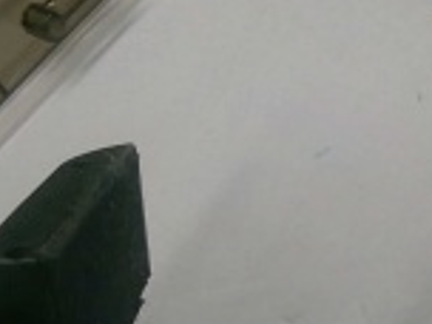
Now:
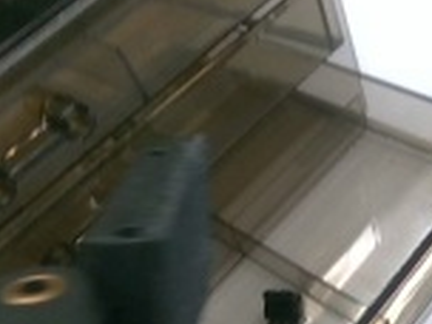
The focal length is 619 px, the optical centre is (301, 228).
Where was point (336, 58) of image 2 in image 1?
out of view
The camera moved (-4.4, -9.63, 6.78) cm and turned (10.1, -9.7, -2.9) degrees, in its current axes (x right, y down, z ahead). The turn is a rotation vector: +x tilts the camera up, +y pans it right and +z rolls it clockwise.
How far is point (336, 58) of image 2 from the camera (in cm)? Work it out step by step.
Same point in image 1: out of view, so can't triangulate
Depth ≈ 23.7 cm
